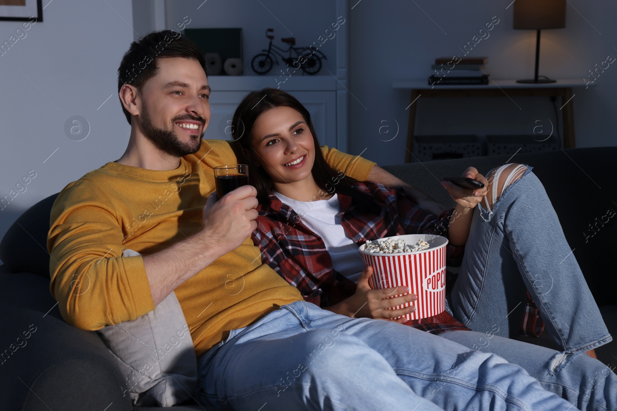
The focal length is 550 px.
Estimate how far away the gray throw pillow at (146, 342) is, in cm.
112.2
